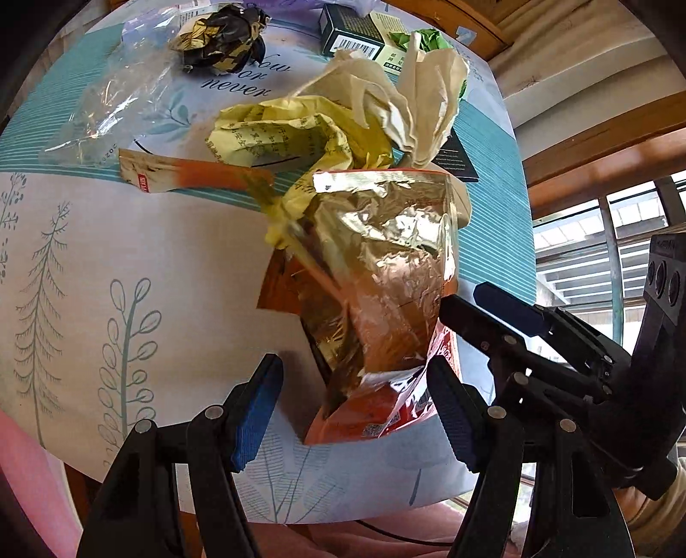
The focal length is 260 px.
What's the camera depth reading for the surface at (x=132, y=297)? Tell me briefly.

I'd say 9.0 cm.

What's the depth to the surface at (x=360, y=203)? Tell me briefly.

The surface at (x=360, y=203) sits about 9.4 cm away.

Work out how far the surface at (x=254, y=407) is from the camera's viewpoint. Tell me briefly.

Looks like 7.9 cm.

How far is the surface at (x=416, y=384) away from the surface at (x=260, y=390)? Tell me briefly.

The distance is about 6.7 cm.

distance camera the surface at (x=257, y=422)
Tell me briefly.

About 8.0 cm from the camera.

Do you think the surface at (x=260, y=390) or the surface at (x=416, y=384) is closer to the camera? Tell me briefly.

The closer one is the surface at (x=260, y=390).

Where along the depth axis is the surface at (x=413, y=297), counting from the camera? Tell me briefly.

9.9 cm from the camera.

